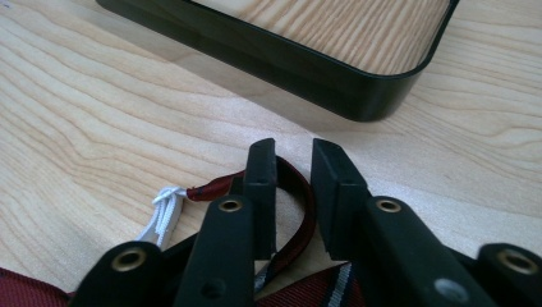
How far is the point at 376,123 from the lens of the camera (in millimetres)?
122

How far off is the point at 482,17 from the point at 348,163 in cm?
13.1

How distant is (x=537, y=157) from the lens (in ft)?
0.361

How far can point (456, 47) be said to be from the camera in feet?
0.449

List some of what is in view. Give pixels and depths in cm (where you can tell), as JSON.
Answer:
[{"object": "black tray", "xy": [288, 60], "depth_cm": 11.3}, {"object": "white knotted cord", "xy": [165, 207]}]

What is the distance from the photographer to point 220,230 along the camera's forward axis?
6.1 centimetres

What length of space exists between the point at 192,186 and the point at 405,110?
0.099 meters

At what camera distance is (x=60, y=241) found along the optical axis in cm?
10.9

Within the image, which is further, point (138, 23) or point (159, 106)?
point (138, 23)

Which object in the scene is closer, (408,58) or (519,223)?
(519,223)

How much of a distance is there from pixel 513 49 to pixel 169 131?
16.9 centimetres

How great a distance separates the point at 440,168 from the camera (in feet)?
0.364

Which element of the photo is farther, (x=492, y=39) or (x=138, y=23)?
(x=138, y=23)

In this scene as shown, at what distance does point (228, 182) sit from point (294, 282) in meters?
0.042

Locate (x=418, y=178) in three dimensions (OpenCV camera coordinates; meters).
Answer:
(0.059, 0.010, 0.110)

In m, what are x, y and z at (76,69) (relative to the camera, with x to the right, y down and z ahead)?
(-0.105, -0.045, 0.149)

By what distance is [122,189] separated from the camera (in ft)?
0.383

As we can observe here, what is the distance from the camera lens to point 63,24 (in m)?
0.166
